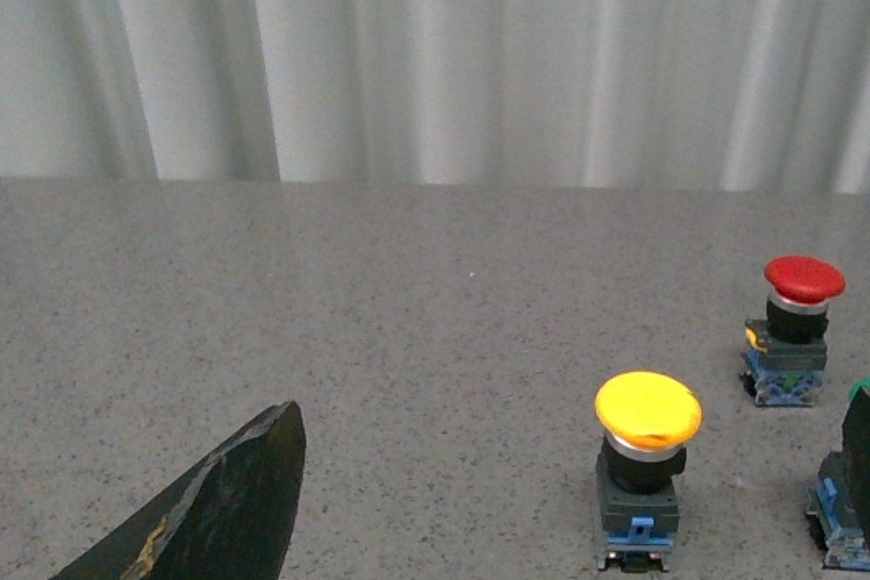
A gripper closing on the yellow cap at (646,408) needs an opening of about 38 millimetres.
